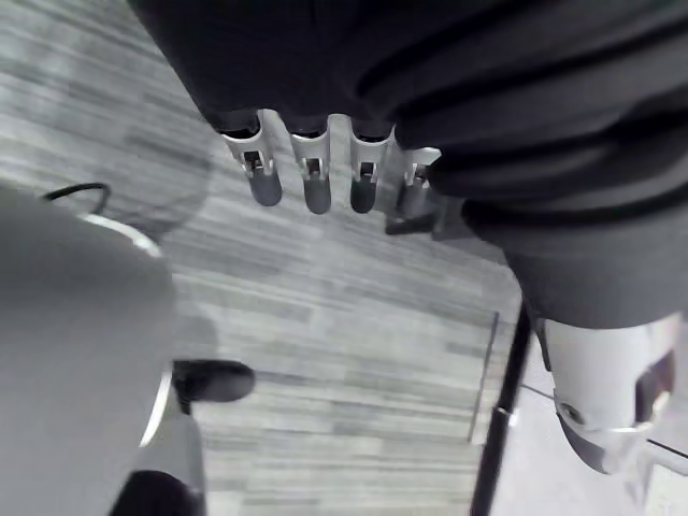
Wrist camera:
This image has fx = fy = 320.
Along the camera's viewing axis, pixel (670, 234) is 61 millimeters out.
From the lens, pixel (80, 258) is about 141 millimeters away.
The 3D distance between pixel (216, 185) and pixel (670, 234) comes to 628 millimeters.
